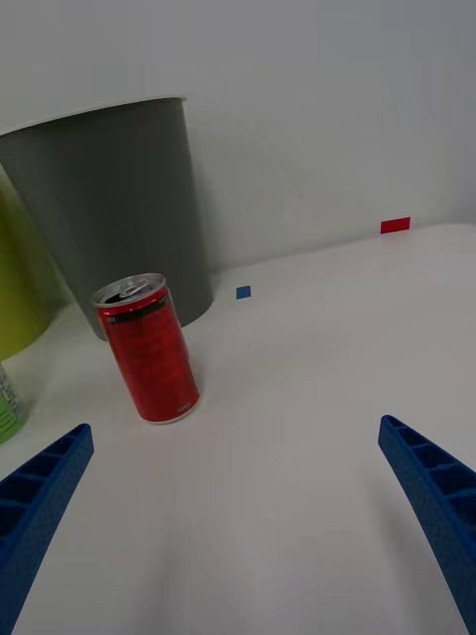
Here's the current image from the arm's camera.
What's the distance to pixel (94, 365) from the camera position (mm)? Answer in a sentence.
Pixel (94, 365) sits 409 mm from the camera.
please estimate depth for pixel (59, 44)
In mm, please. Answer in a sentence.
Pixel (59, 44) lies at roughly 454 mm from the camera.
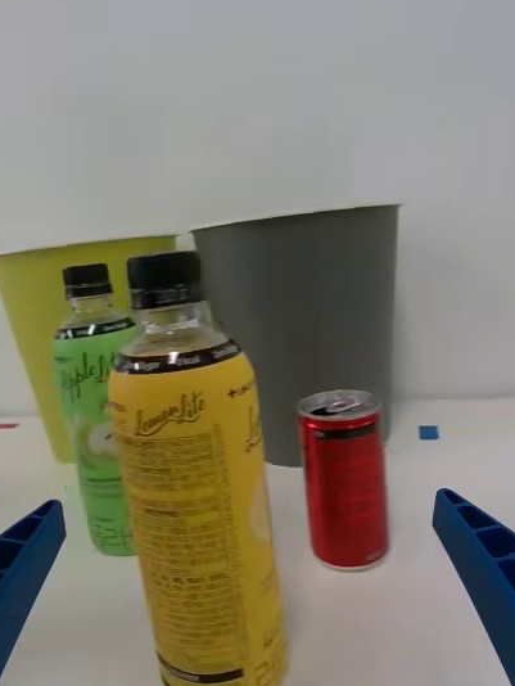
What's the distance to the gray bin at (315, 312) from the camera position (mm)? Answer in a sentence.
The gray bin at (315, 312) sits 431 mm from the camera.
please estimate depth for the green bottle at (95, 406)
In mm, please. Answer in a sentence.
The green bottle at (95, 406) lies at roughly 332 mm from the camera.
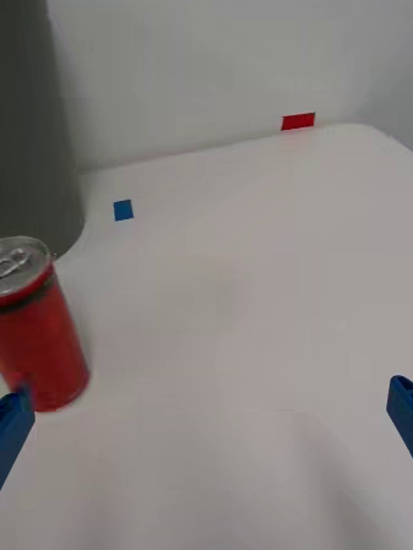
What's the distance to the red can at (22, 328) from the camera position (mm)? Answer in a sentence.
The red can at (22, 328) sits 263 mm from the camera.
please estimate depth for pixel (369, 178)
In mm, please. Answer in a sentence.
Pixel (369, 178) lies at roughly 506 mm from the camera.
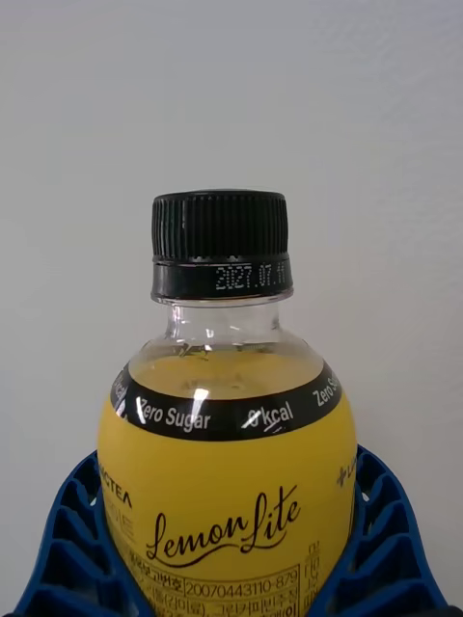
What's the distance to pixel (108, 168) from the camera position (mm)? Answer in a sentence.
Pixel (108, 168) sits 220 mm from the camera.
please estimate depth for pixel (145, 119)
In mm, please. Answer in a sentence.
Pixel (145, 119) lies at roughly 212 mm from the camera.
